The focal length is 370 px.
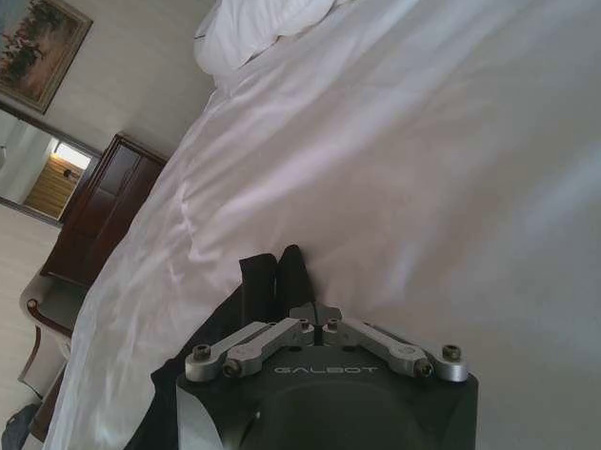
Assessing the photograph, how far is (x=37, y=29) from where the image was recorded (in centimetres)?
261.2

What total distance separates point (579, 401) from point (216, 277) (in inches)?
13.70

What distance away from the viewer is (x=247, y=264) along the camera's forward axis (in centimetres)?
32.4

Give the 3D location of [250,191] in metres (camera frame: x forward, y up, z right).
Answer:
(0.436, 0.039, -0.058)

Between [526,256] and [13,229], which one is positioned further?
[13,229]

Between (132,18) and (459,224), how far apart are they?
3.337 meters

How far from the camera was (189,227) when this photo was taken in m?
0.600

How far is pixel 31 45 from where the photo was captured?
2.622 m

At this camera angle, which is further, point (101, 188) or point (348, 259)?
point (101, 188)

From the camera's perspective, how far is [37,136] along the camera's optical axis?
2.753 metres

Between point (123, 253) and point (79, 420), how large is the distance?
60.6 centimetres

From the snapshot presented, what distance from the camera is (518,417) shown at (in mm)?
145

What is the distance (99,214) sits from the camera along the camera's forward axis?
8.761 ft

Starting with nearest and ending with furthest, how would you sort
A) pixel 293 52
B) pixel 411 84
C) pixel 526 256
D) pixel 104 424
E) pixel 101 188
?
pixel 526 256 < pixel 411 84 < pixel 104 424 < pixel 293 52 < pixel 101 188

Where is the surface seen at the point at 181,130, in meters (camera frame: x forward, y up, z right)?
(3.132, 0.796, -1.005)

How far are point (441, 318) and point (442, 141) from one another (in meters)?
0.118

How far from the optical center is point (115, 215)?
8.893 feet

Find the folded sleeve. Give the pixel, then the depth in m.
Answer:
(275, 273), 0.313 m
